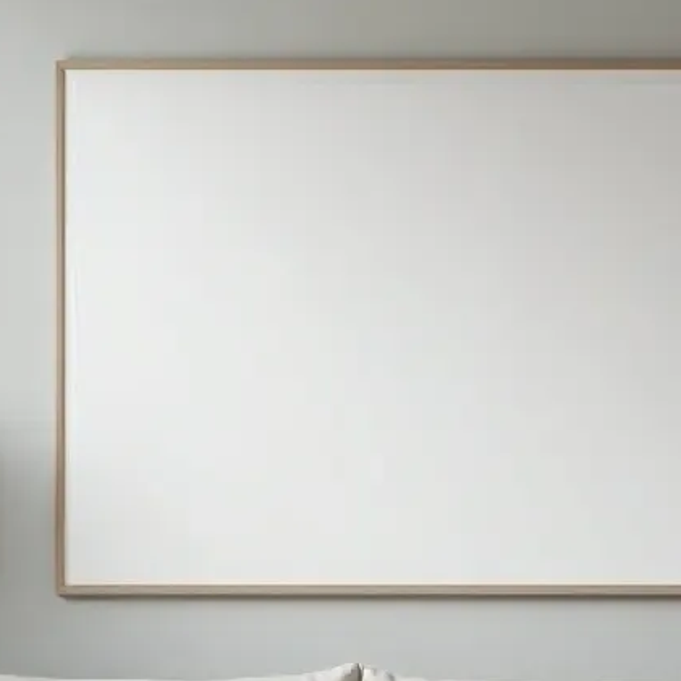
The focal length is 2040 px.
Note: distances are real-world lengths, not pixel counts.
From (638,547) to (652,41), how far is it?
49.9 inches

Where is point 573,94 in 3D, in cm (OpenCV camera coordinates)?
(58, -61, 513)

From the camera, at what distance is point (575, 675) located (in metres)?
5.04

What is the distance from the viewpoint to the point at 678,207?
5.12 metres

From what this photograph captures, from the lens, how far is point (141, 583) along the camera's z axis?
5.07 metres

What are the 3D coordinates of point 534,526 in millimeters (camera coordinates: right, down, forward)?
(484, 463, 5063)

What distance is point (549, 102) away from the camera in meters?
5.13

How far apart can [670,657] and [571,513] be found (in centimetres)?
43

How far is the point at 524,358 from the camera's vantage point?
16.7ft

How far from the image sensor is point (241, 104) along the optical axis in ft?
16.9

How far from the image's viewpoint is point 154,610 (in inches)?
200

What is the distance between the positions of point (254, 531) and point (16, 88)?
1.27m

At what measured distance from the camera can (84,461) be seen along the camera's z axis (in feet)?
16.8

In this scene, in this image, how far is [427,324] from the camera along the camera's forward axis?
16.8ft

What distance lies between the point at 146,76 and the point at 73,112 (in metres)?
0.20

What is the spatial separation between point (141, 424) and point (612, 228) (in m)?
1.28

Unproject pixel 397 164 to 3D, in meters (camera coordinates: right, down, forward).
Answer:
(0.14, -0.44, 5.13)

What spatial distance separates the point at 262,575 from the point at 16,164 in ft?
3.96
